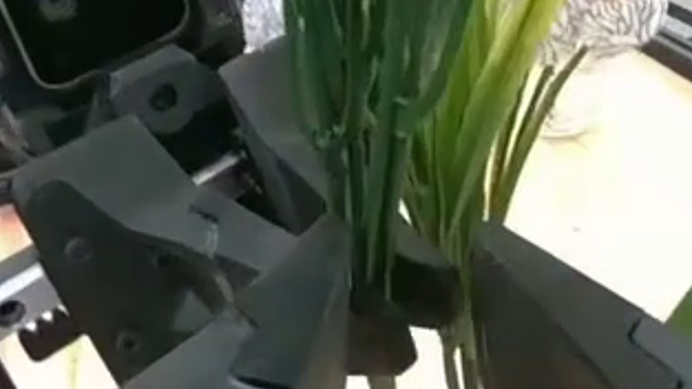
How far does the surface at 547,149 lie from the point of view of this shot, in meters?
0.526 metres
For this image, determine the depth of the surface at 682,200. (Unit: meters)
0.458 metres
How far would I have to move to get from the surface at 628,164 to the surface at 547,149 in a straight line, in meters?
0.059 metres
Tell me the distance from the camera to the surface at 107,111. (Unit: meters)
0.163 metres
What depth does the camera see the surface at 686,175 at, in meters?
0.475 metres
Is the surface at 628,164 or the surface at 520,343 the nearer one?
The surface at 520,343
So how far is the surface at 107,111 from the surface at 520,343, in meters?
0.116 metres
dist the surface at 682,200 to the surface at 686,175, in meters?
0.026 metres
